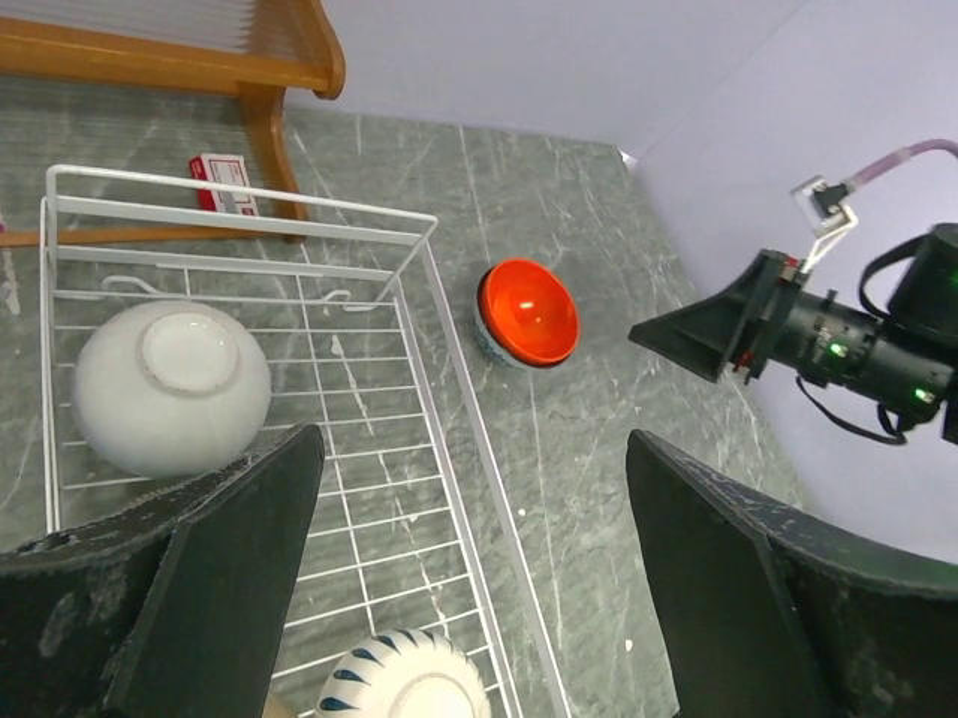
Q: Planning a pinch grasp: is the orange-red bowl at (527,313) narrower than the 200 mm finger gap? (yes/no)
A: yes
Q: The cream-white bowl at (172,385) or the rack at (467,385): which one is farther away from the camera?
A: the rack
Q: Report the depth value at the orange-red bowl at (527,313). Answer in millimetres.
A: 617 mm
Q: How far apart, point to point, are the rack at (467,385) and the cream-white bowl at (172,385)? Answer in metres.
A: 0.234 m
